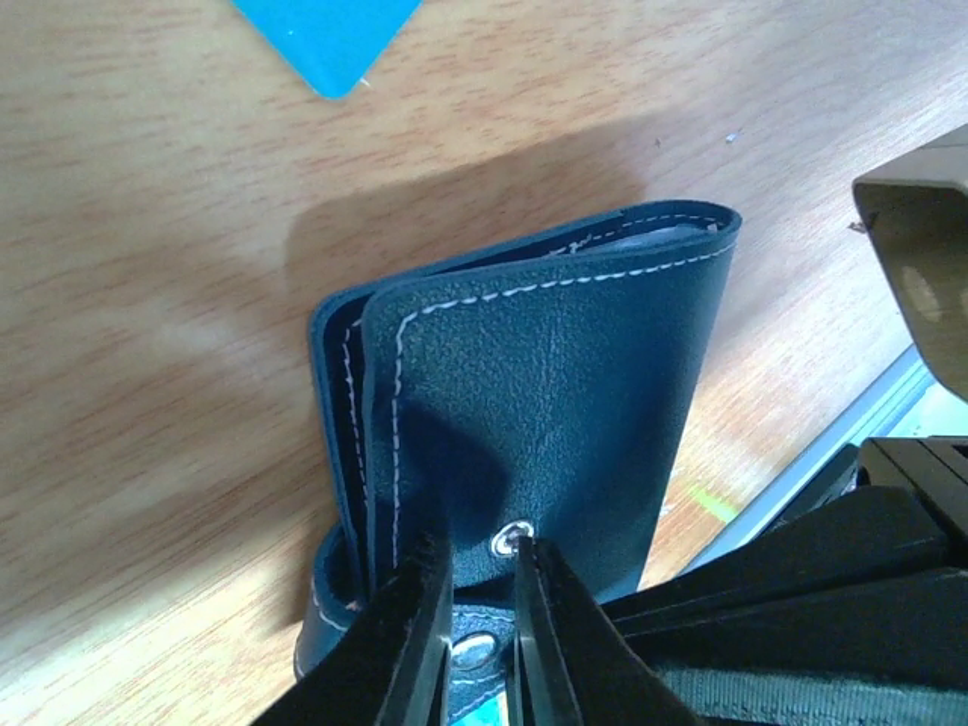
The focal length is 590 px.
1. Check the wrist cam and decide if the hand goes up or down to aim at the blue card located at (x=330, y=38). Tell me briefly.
Up.
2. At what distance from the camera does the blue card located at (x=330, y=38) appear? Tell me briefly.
The camera is 6.1 cm from the blue card located at (x=330, y=38).
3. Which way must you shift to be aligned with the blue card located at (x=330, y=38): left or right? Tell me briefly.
The answer is left.
